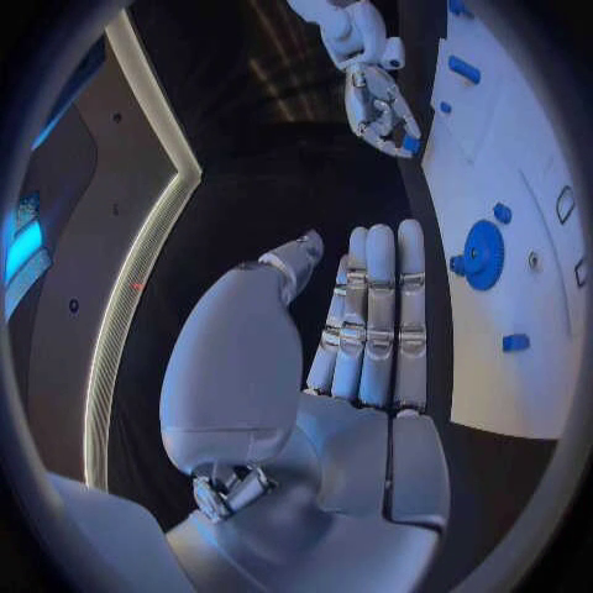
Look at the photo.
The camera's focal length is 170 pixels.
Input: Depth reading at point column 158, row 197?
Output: I'd estimate 984 mm.
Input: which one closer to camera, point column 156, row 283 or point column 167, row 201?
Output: Point column 156, row 283 is in front.
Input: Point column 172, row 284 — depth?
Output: Depth: 833 mm.
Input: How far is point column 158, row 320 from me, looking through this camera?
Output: The camera is 766 mm from point column 158, row 320.
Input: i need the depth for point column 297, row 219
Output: Maybe 796 mm.
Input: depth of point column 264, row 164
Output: Depth: 1035 mm.
